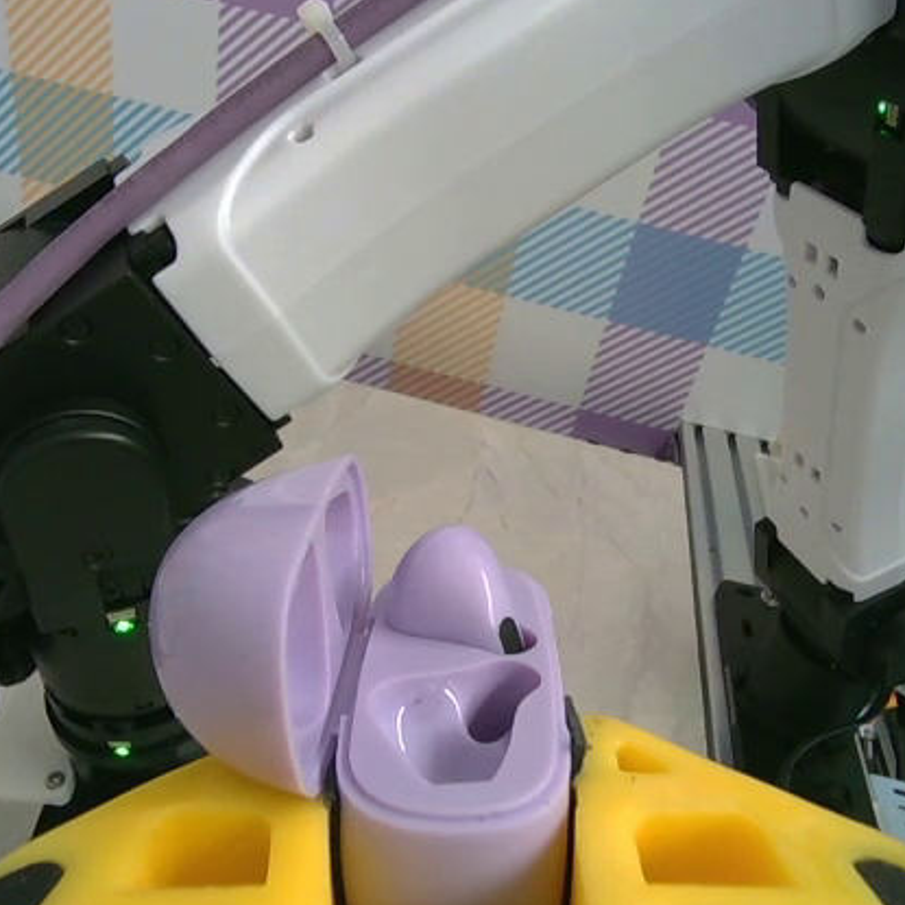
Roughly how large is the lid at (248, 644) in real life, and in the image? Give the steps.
True span ≈ 2.8 cm
Edge pixels: (218, 755), (298, 469)
Span in pixels = sqrt((298 - 218)^2 + (755 - 469)^2) = 297 px
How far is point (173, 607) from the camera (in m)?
0.070
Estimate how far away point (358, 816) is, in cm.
6.7
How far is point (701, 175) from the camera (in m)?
0.653
